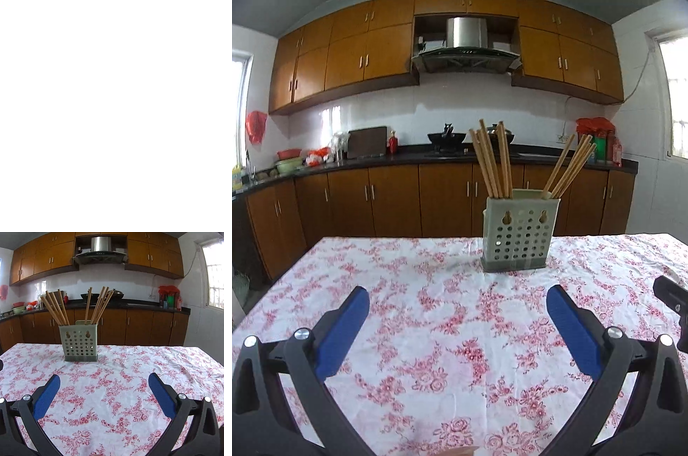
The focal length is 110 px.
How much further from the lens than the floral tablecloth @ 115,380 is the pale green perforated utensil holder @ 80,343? 0.06 meters
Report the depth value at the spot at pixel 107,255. 1.20 meters
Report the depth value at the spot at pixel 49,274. 1.50 meters
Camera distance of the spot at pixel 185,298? 1.51 meters
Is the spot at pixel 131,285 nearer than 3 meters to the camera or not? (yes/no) yes
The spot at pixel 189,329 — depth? 1.50 meters
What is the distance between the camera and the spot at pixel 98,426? 0.17 meters
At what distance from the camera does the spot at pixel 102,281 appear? 1.74 meters
